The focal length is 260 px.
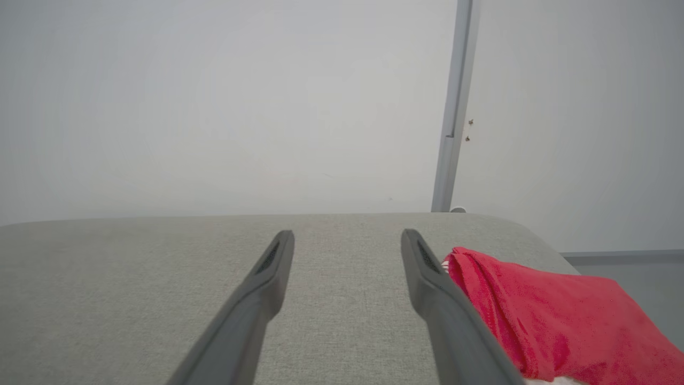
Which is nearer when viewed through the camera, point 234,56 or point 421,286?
point 421,286

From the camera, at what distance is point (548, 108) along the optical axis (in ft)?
1.96

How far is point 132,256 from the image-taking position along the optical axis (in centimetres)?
35.9

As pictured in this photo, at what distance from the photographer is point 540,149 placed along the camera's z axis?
2.095 ft

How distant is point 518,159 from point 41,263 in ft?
3.06

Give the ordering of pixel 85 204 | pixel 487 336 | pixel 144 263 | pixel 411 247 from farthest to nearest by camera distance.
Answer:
pixel 85 204 > pixel 144 263 > pixel 411 247 > pixel 487 336

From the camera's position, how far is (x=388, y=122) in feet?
1.87

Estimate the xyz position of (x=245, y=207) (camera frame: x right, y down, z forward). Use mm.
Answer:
(-234, 39, 656)

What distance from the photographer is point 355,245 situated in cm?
37.3

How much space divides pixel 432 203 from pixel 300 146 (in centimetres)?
35.7

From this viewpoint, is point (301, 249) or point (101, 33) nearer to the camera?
point (301, 249)

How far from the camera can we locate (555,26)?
20.63 inches

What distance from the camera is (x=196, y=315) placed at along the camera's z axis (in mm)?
265

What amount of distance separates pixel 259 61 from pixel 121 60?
0.904 feet

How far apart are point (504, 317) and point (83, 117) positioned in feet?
2.70

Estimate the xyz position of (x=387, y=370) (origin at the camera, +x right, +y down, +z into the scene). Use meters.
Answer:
(0.039, 0.147, 0.216)

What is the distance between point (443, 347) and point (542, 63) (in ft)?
2.34

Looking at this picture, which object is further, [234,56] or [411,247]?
[234,56]

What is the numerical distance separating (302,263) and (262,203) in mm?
354

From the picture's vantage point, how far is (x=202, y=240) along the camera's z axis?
1.281 ft

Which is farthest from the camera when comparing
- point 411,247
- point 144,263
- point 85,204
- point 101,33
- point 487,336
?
point 85,204

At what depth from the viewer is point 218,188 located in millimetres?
636

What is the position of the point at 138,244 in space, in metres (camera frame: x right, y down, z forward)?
(-0.299, 0.079, 0.388)
